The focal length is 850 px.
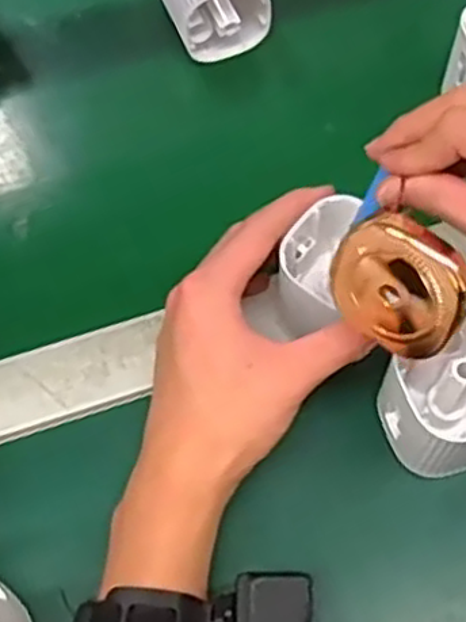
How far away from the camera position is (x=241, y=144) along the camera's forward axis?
0.502 m

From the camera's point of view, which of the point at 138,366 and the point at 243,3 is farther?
the point at 243,3

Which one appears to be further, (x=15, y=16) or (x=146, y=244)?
(x=15, y=16)

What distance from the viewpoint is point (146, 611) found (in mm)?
329

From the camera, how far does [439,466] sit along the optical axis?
395mm

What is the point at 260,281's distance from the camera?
0.436m

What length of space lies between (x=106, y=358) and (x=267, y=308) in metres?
0.086

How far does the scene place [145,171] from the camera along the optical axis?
0.499 meters

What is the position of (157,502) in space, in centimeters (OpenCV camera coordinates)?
(-3.0, 7.6, 35.0)

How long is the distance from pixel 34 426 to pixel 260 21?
275mm

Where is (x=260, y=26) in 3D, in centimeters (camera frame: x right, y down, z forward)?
(1.7, -17.6, 51.2)

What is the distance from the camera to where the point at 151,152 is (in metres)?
0.502

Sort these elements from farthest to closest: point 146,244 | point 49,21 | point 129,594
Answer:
point 49,21 → point 146,244 → point 129,594

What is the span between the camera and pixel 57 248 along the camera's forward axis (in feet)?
1.572

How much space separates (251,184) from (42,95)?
145mm

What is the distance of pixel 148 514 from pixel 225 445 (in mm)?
41

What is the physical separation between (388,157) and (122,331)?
0.564 ft

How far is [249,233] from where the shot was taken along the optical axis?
377 millimetres

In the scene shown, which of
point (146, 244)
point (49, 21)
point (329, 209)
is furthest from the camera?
point (49, 21)

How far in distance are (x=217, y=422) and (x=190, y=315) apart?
0.046 metres

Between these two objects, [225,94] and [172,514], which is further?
[225,94]

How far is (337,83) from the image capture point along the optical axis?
20.26 inches

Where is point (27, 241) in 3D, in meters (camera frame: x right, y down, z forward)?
(-0.115, -0.039, 0.476)
